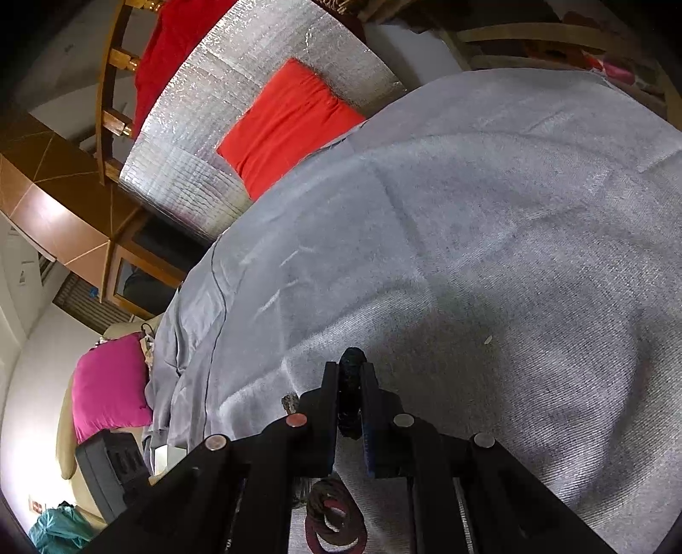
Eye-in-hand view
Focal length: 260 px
[INFO] distance from camera to point [524, 169]: 15.1 cm.
[INFO] depth reading for point [478, 339]: 13.8 cm.
[INFO] point [242, 113] depth value: 65.1 cm.
[INFO] sensor-to-point [442, 396] distance: 13.7 cm.
[INFO] nearest pick (point [267, 157], point [412, 259]): Point [412, 259].
[INFO] depth at point [504, 249]: 14.7 cm.
[INFO] distance between point [442, 396] and point [242, 113]: 93.1 cm.
